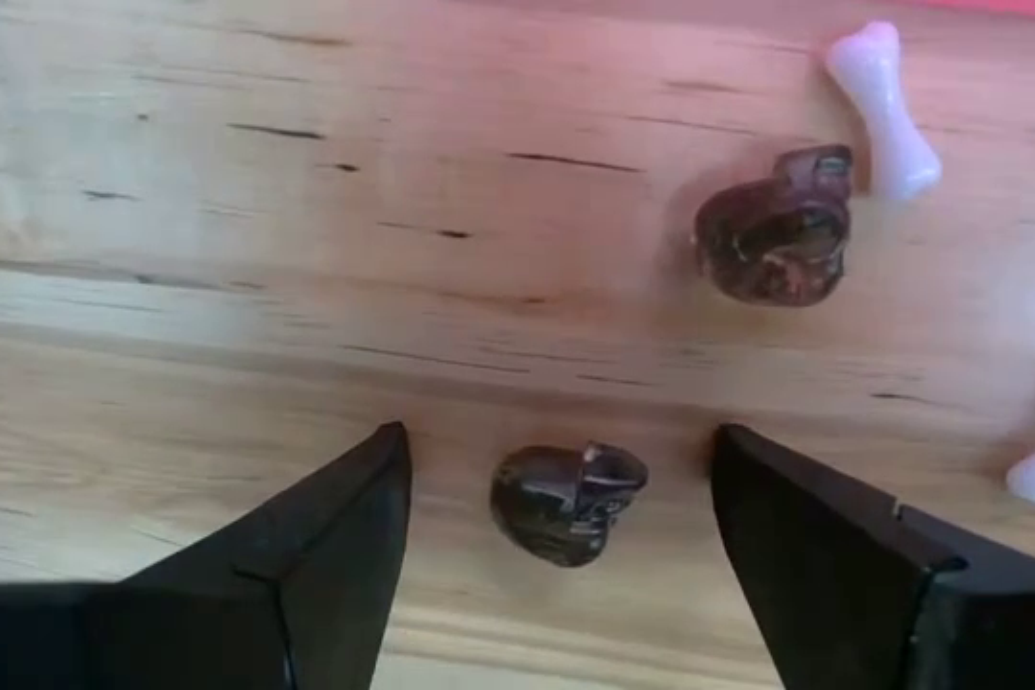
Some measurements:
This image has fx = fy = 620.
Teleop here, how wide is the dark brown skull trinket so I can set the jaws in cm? Maybe 2.0 cm.
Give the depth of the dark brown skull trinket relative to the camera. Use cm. 10.1 cm from the camera.
